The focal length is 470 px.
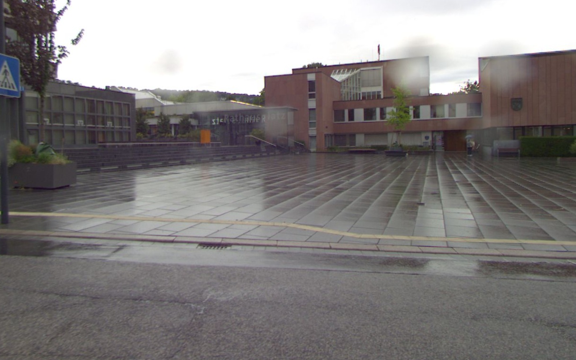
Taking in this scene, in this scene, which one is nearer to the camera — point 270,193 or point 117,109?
point 270,193

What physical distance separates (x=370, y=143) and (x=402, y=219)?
5437 cm

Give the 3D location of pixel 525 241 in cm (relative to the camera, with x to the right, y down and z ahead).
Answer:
(390, 96, 851)

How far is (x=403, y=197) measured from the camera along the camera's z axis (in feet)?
45.3

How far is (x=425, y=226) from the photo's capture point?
9.46m

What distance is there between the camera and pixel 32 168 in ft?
42.3

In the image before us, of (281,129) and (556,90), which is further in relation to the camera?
(281,129)

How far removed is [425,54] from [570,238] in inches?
2616

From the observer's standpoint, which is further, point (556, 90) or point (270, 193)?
point (556, 90)

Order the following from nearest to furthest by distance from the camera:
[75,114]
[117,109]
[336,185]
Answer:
[336,185] < [75,114] < [117,109]

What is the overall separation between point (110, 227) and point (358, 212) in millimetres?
5504

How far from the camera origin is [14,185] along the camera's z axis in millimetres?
12942

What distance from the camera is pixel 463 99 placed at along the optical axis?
59.6 meters

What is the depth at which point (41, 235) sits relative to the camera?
7560 mm

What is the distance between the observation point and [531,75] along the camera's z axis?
49235mm

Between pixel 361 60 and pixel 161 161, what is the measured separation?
2116 inches

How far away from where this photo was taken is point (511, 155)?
48.8 metres

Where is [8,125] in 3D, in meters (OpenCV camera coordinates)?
(-15.39, -2.83, 24.11)

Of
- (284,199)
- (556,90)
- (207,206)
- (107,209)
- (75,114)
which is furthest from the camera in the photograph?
(556,90)

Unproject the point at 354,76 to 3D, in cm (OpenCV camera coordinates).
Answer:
(1049, -1606, 7687)

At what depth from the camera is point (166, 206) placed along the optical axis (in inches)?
420

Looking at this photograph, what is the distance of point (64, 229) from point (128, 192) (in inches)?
183

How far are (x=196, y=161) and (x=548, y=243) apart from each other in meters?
22.6
